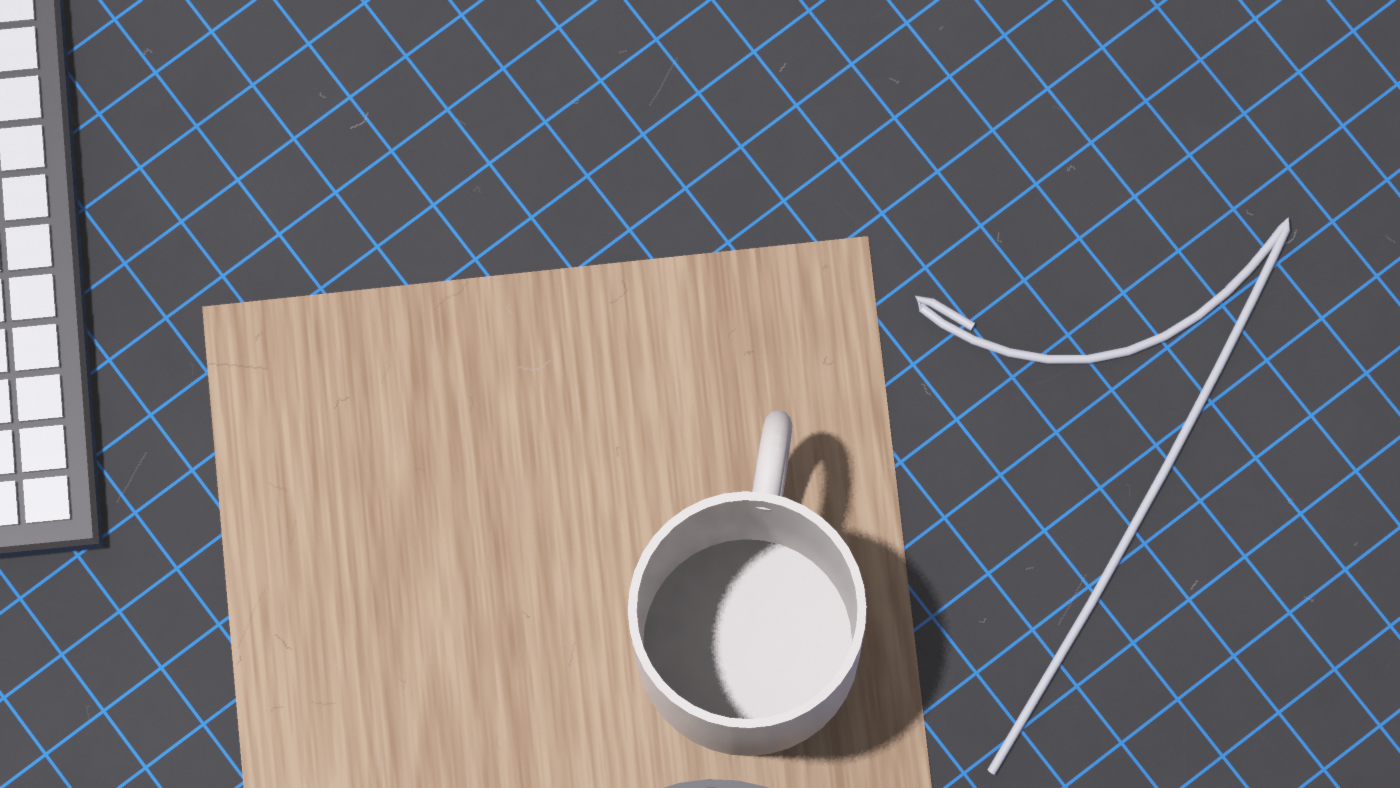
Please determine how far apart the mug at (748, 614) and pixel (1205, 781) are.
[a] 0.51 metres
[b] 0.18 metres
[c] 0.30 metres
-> b
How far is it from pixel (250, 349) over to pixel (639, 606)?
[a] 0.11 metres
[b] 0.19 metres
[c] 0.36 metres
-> b
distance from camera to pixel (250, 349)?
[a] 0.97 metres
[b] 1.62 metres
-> b
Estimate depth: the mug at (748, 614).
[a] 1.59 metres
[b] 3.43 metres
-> a
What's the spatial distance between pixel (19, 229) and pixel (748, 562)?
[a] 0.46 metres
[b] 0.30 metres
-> b
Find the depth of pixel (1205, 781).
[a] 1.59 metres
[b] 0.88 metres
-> a
